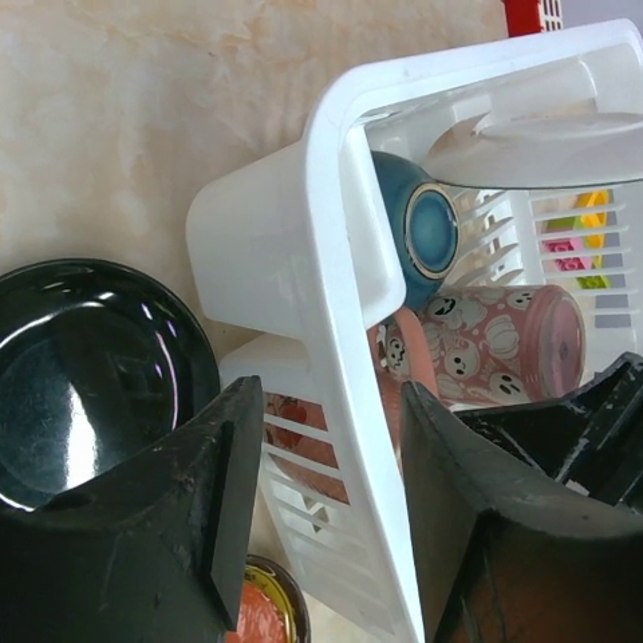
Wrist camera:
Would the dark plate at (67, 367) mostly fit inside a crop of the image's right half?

No

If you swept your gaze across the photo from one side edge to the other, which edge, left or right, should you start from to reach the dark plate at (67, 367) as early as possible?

Left

